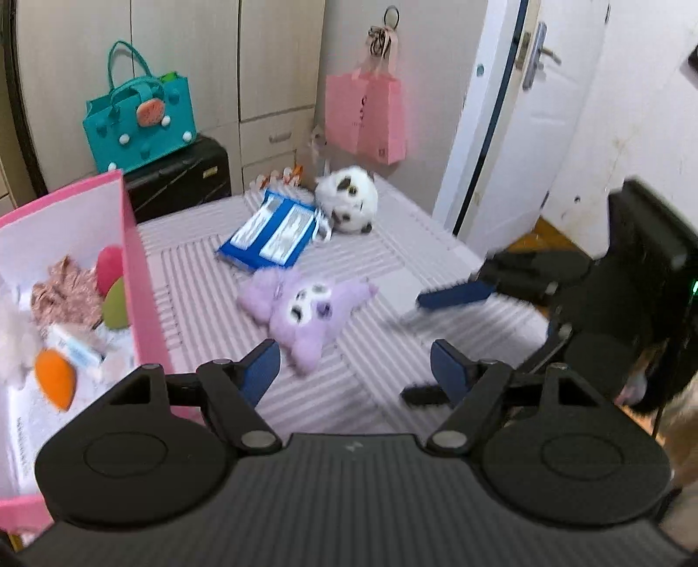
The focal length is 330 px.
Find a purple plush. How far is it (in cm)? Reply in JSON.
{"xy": [304, 312], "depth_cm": 25.3}
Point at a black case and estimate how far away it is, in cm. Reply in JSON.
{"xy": [192, 175], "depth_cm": 76.7}
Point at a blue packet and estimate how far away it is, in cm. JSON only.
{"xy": [277, 233], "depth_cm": 35.3}
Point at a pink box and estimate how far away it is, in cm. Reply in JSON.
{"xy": [88, 215], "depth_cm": 24.8}
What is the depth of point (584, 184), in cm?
128.7
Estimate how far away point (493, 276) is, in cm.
21.6
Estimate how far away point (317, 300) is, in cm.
26.2
